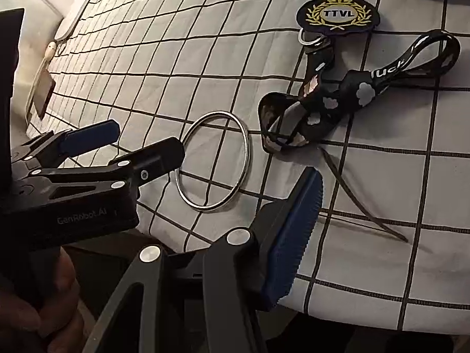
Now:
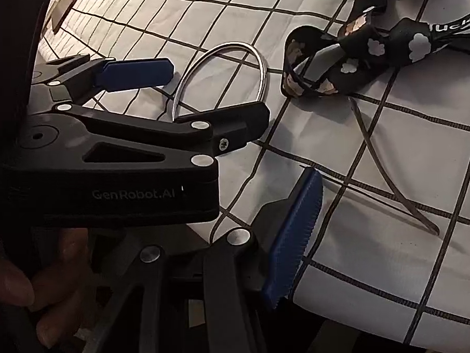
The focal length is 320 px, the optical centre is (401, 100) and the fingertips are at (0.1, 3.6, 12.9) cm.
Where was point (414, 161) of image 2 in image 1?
[378, 186]
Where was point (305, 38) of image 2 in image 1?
[273, 101]
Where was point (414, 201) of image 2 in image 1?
[383, 218]
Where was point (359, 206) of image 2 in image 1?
[341, 230]
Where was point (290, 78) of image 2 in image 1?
[268, 139]
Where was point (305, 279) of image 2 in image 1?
[314, 294]
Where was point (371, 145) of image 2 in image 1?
[343, 180]
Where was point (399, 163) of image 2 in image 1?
[366, 190]
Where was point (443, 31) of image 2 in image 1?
[382, 76]
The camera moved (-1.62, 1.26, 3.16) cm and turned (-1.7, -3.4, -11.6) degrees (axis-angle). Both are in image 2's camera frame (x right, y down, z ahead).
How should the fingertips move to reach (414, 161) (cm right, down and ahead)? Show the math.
Same point in image 1: (378, 186)
Lens distortion: small
With the camera's turn undone = (378, 186) rotated by (1.7, 3.4, 11.6) degrees = (381, 171)
Shift in x = 381 - 414 = -33 px
Pixels from centre = 381 - 401 = -20 px
Depth = (focal length × move right - pixels from centre × move ahead) / shift = (320 × (-1.62) - (-20) × 3.16) / (-33) = (-518.4 - (-63.2)) / (-33) = -455.2 / (-33) = 13.8 cm
Right of the camera = (x - centre x) × depth / focal length = (414 - 401) × 13.8 / 320 = 0.6 cm
Down from the camera = (y - centre y) × depth / focal length = (161 - 100) × 13.8 / 320 = 2.6 cm
Offset = (right, down, depth) - fingertips = (0.6, 2.6, 13.8) - (0.1, 3.6, 12.9) = (0.5, -1.0, 0.9) cm
Is that point where the fingertips would close? maybe
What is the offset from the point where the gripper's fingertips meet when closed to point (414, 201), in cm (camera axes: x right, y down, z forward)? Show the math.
Same point in image 1: (383, 218)
Lens distortion: too large to triangulate
Depth ≈ 12.7 cm
Right of the camera = (x - centre x) × depth / focal length = (414 - 401) × 12.7 / 320 = 0.5 cm
Down from the camera = (y - centre y) × depth / focal length = (201 - 100) × 12.7 / 320 = 4.0 cm
Offset = (right, down, depth) - fingertips = (0.5, 4.0, 12.7) - (0.1, 3.6, 12.9) = (0.4, 0.4, -0.2) cm
Is that point where the fingertips would close? yes
